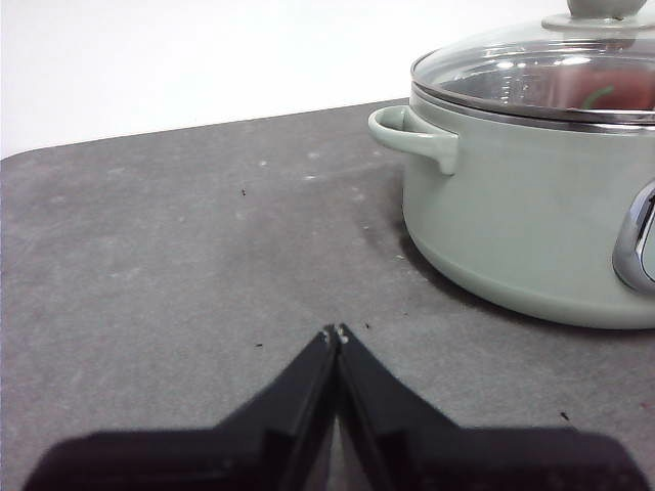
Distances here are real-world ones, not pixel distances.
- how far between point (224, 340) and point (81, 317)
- 0.118 m
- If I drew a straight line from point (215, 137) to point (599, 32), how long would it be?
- 0.532 m
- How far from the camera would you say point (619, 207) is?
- 0.229 m
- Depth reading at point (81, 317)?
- 0.346 m
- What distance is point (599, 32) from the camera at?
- 0.273 m
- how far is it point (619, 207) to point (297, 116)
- 0.592 m
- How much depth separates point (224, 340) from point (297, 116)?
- 0.439 m
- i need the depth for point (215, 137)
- 0.688 m
